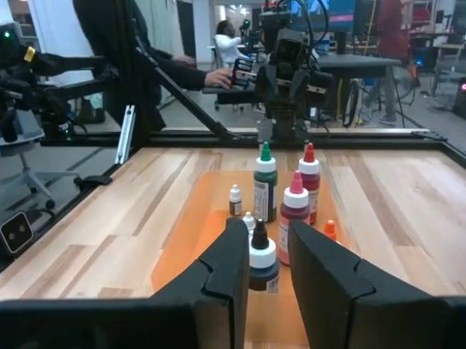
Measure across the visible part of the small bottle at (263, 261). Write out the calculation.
True span ≈ 5.4 cm
Edges: (263, 290), (265, 227)
Span in pixels = √((265 - 263)² + (290 - 227)²) = 63 px
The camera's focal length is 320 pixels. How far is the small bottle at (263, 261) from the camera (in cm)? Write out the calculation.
Depth = focal length × true span / span in pixels = 320 × 5.4 / 63 = 27.4 cm
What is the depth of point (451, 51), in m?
4.221
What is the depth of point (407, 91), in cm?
451.9
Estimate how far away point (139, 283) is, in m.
0.368
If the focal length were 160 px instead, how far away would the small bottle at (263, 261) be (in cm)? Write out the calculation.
Depth = focal length × true span / span in pixels = 160 × 5.4 / 63 = 13.7 cm
